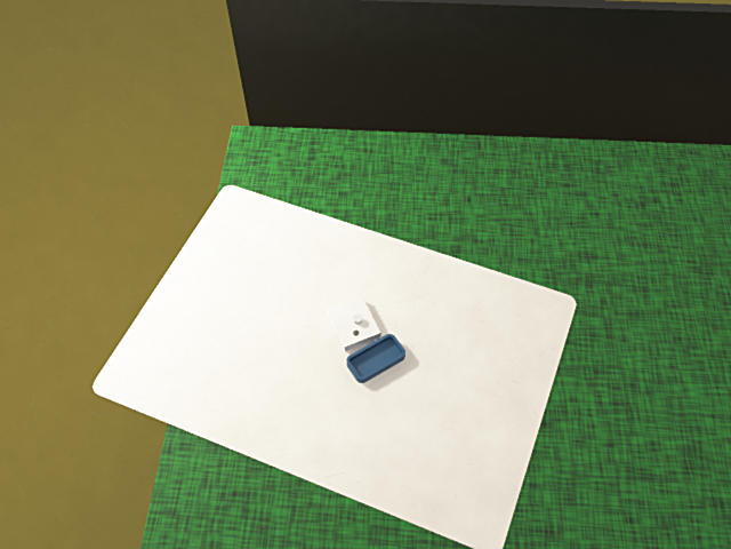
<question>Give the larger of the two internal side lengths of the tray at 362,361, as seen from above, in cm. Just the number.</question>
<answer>6.8</answer>
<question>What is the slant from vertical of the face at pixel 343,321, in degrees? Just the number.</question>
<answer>90</answer>
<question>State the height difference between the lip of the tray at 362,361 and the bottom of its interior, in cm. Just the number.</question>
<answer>0.8</answer>
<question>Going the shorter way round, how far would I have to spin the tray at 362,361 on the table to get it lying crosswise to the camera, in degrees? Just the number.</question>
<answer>32</answer>
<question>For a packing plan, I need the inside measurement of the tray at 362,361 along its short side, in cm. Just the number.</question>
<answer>3.2</answer>
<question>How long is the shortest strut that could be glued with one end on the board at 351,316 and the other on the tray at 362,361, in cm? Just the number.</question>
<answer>0.6</answer>
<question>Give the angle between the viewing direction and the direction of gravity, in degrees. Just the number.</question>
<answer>33</answer>
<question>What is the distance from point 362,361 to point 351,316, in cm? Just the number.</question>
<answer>6.8</answer>
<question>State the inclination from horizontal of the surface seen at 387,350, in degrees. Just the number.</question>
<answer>0</answer>
